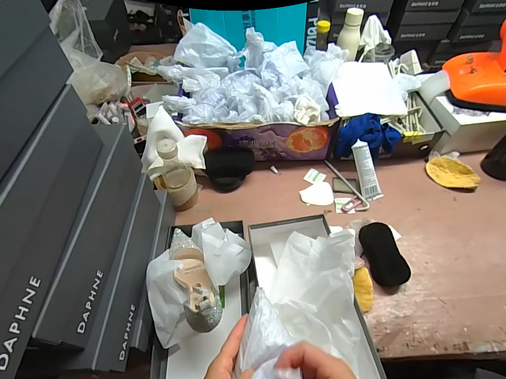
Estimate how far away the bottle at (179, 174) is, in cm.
61.4
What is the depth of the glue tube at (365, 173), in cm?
67.1
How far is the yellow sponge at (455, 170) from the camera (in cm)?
70.2
